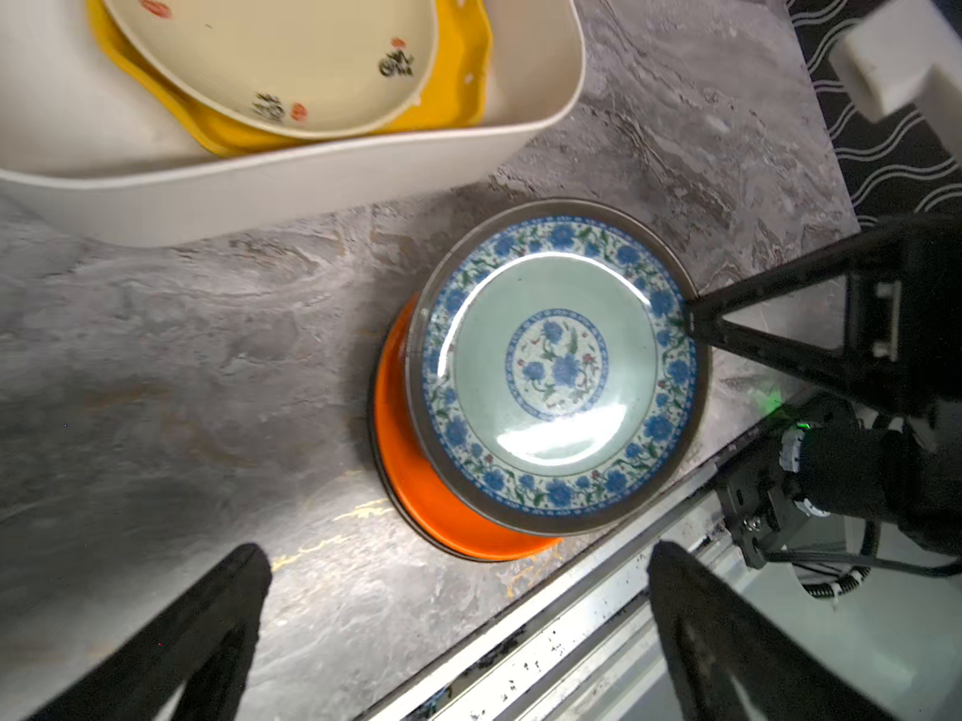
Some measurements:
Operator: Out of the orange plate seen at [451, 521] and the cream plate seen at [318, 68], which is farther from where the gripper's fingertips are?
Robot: the cream plate
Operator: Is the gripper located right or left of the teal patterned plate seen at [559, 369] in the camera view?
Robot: left
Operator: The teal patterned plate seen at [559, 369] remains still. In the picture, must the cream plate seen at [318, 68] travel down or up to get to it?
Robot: down
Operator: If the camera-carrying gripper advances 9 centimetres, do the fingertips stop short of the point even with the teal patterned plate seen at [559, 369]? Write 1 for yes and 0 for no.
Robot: 1
